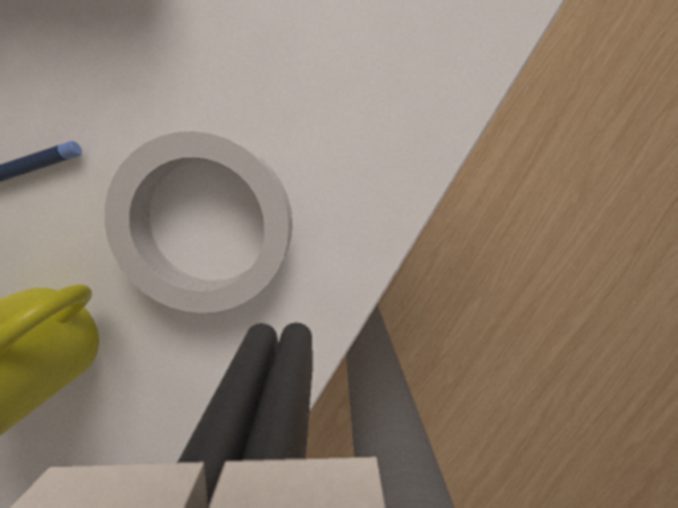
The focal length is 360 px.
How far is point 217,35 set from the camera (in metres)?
0.21

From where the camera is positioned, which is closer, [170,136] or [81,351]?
[170,136]

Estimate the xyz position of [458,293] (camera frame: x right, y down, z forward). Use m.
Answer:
(0.312, 0.102, 0.947)

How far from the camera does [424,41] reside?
0.696ft

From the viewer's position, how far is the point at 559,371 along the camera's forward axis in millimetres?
996

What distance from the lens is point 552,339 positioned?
977 millimetres

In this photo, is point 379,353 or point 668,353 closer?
point 379,353

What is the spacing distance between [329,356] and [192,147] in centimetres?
15.6

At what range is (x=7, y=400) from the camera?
0.571 feet

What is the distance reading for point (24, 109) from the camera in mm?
215

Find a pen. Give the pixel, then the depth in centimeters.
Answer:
(40, 160), 21.2 centimeters

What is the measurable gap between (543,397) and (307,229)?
105.9 cm

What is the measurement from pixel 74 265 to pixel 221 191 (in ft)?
0.35

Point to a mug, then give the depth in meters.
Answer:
(43,347), 0.198 meters

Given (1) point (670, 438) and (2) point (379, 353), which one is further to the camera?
(1) point (670, 438)

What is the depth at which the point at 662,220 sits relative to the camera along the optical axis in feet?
3.02

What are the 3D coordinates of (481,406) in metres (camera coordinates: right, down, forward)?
(0.395, 0.425, 1.012)

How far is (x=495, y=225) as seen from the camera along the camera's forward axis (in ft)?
3.00

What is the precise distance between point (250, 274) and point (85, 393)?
154 millimetres
